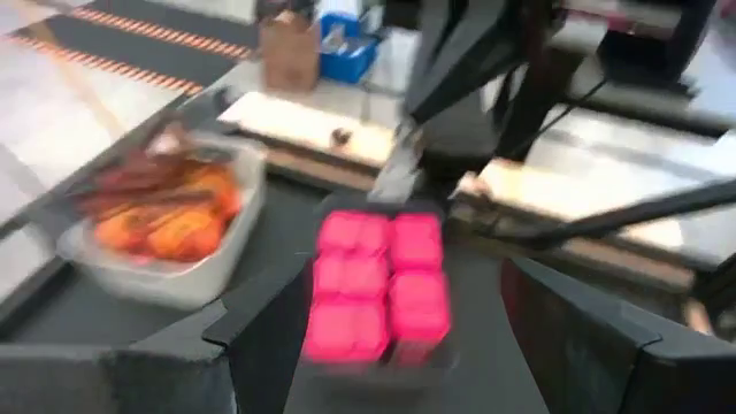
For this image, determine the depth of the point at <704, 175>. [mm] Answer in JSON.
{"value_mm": 1888}
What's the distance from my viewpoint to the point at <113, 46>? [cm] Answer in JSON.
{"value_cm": 257.2}
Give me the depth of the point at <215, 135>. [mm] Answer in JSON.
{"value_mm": 592}
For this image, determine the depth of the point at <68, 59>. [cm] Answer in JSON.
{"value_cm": 240.2}
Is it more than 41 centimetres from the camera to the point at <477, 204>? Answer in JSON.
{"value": true}
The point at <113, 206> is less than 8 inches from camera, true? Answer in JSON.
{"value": false}
